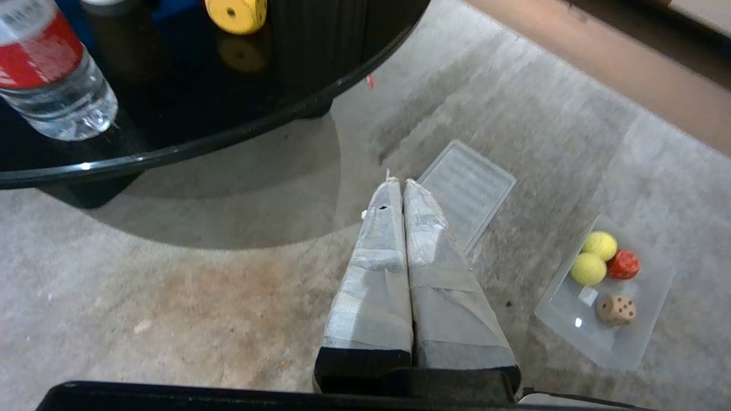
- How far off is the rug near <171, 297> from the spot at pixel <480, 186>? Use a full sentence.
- A straight line from the spot at pixel <480, 186> to the rug near <171, 297> would be 693 mm long.
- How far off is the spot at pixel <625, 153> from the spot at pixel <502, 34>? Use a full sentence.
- A straight line from the spot at pixel <502, 34> to the spot at pixel <625, 153> would be 520 mm long.
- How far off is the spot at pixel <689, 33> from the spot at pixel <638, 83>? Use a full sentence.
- A straight line from the spot at pixel <638, 83> to the spot at pixel <689, 33> would be 384 mm long.
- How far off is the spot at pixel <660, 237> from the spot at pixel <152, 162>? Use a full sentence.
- A straight line from the spot at pixel <152, 162> to the spot at pixel <660, 237> would be 1049 mm long.
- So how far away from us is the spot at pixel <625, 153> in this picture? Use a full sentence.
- The camera is separated from the spot at pixel <625, 153> by 980 mm.
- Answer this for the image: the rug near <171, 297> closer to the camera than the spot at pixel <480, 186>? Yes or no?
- Yes
